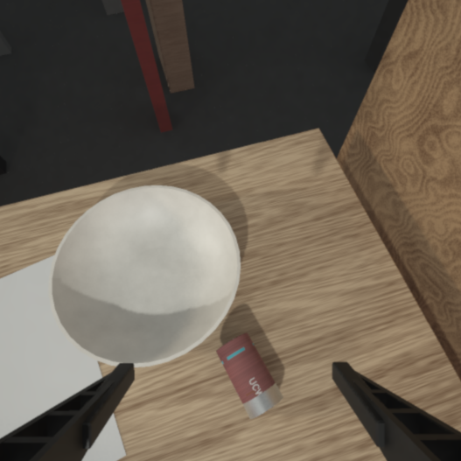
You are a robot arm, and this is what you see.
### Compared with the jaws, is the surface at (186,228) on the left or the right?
Left, I think.

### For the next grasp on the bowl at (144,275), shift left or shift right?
Left, that's it.

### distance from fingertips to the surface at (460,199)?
29.9 centimeters, roughly.

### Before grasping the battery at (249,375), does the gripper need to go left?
No.

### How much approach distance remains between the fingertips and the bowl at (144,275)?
Approximately 19.2 centimeters.

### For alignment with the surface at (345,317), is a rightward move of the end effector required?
Yes.

